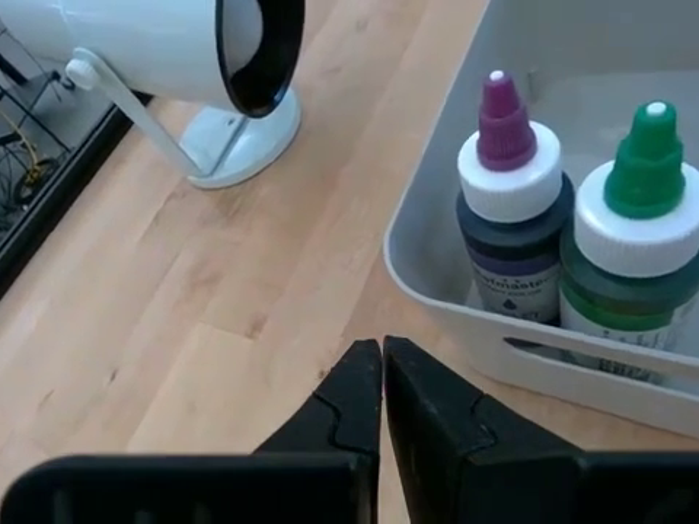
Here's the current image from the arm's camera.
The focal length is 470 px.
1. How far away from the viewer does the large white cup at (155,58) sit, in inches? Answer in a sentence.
Seen from the camera, the large white cup at (155,58) lies at a depth of 9.4 in.
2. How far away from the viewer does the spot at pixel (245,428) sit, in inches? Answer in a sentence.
Seen from the camera, the spot at pixel (245,428) lies at a depth of 8.9 in.
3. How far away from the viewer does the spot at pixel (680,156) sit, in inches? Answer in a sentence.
Seen from the camera, the spot at pixel (680,156) lies at a depth of 3.9 in.
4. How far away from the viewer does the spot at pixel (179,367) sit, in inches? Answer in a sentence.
Seen from the camera, the spot at pixel (179,367) lies at a depth of 10.3 in.
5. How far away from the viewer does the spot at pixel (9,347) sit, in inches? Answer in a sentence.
Seen from the camera, the spot at pixel (9,347) lies at a depth of 12.9 in.
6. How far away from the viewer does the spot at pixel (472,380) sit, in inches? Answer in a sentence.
Seen from the camera, the spot at pixel (472,380) lies at a depth of 7.9 in.
